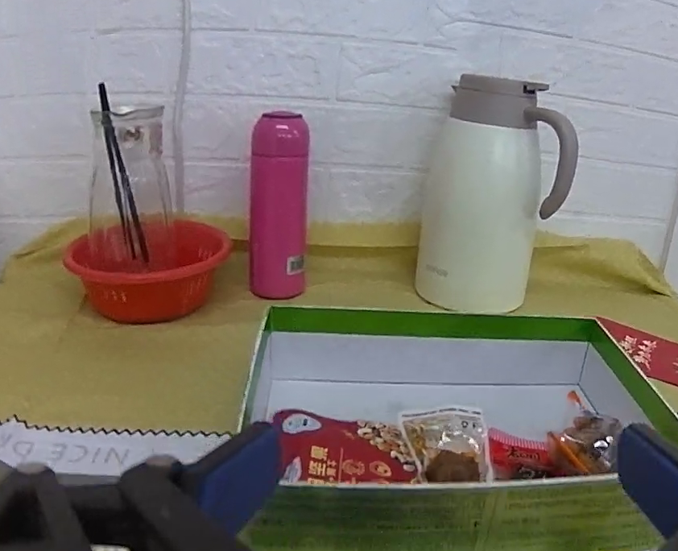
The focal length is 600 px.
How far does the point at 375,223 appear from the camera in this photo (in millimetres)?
740

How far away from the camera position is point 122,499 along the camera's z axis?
0.091 m

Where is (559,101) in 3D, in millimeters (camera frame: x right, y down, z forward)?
(270, -221, 695)

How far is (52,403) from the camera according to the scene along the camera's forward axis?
0.448 m

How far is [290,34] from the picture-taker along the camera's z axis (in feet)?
2.139

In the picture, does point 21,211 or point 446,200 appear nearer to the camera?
point 446,200

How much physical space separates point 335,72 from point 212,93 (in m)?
0.145

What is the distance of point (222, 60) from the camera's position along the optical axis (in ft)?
2.161

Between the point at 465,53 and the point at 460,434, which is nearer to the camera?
the point at 460,434

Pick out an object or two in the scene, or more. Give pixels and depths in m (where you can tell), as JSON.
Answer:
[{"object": "mustard-yellow tablecloth", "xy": [40, 346], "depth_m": 0.529}, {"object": "pink cylindrical flask", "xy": [279, 205], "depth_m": 0.635}, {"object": "small red wrapper", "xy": [517, 455], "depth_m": 0.389}, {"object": "taupe handle", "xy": [566, 155], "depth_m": 0.565}, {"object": "orange plastic bowl", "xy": [149, 270]}]

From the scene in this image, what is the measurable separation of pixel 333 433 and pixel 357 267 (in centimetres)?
35.0

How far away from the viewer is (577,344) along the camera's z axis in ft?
1.604

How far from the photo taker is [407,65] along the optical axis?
67.3 cm

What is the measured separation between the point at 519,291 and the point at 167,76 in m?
0.482

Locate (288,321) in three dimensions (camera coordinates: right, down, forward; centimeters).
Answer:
(-4.1, 3.6, 48.4)

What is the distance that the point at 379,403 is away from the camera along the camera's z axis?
1.565 ft

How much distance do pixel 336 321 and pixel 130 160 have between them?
268mm

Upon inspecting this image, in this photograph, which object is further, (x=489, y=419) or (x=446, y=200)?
(x=446, y=200)
